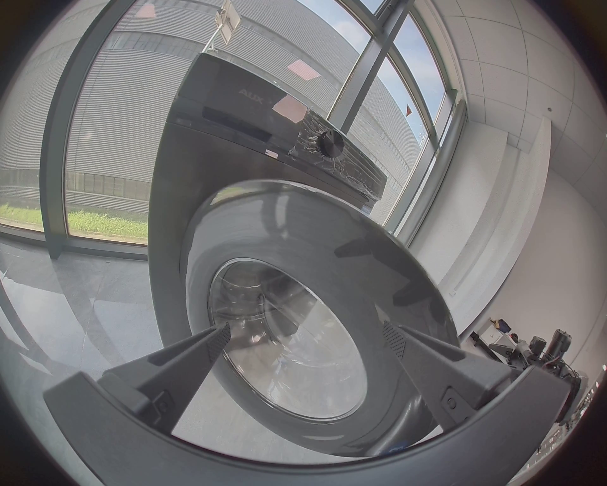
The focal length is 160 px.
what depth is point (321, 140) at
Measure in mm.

300

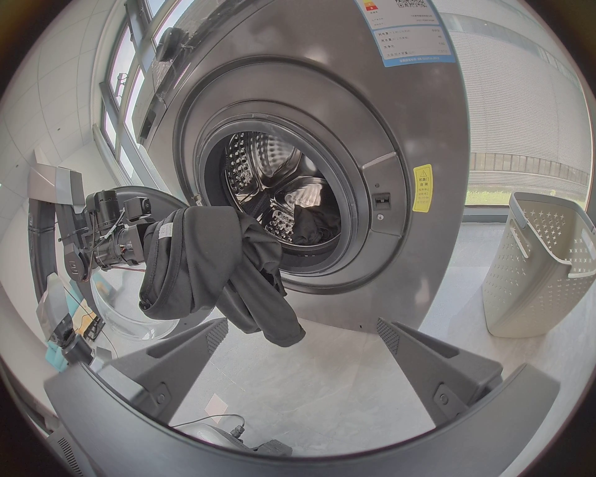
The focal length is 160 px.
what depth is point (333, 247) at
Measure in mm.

330

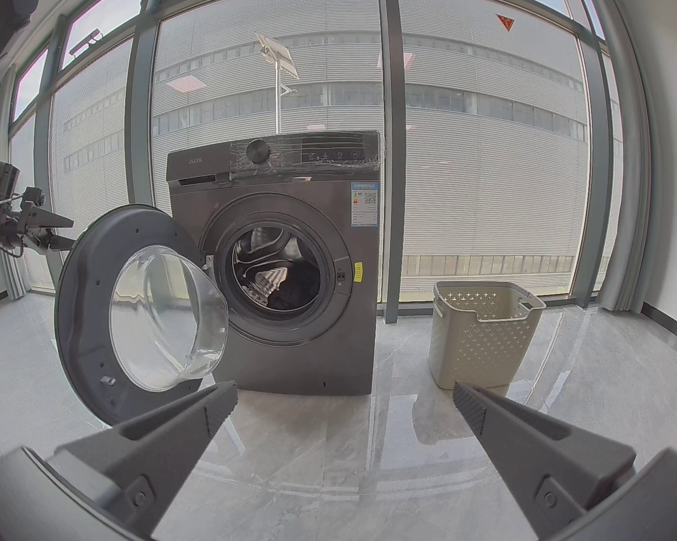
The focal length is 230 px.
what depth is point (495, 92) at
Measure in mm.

892

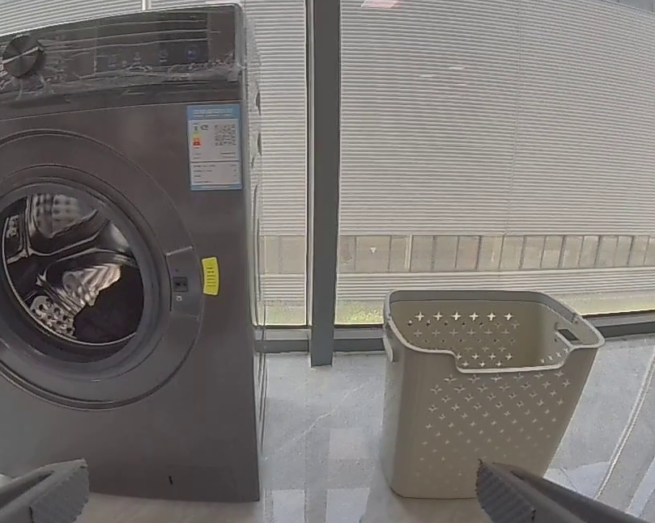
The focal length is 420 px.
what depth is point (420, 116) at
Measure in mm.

1108

